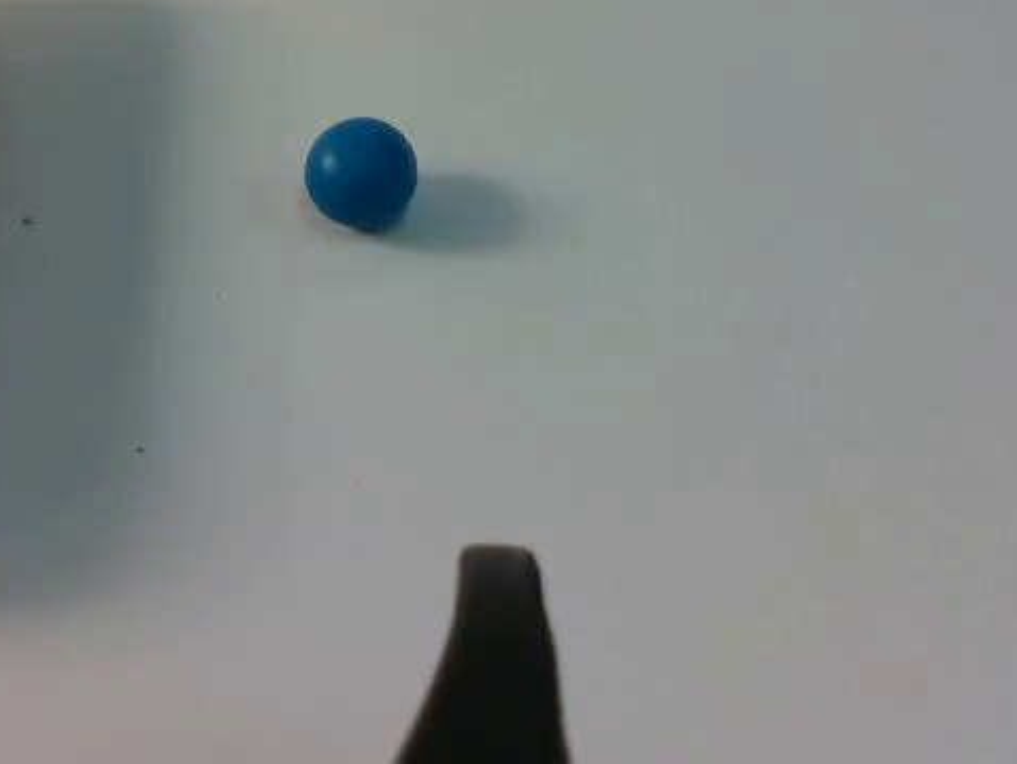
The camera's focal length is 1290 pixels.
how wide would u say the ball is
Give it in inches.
I'd say 1.7 inches.
